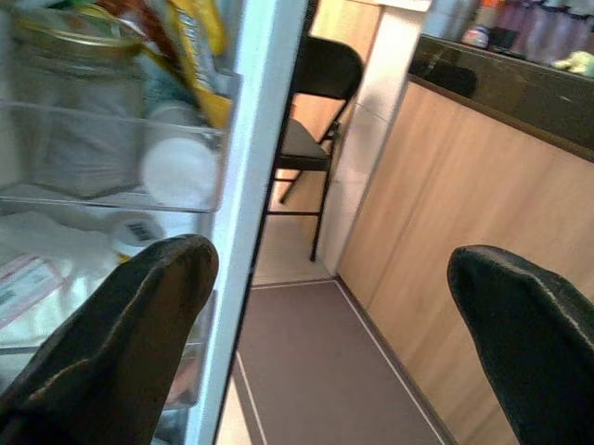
> For this image, determine the depth of the fridge door near x=256, y=185. Reply in plain English.
Depth: 26.0 cm.
> The spot at pixel x=73, y=71 and the spot at pixel x=141, y=257: which one is nearer to the camera? Reply in plain English.
It's the spot at pixel x=141, y=257.
> How far is the spot at pixel x=484, y=190 from me, looking through this camera? Reply in plain English.
That's 89.0 cm.
> How far is the spot at pixel x=176, y=316 from me, looking through this camera? Reply in plain English.
I'd estimate 8.2 cm.
> the spot at pixel x=479, y=350 vs the spot at pixel x=415, y=189, which is further away
Reply in plain English.
The more distant is the spot at pixel x=415, y=189.
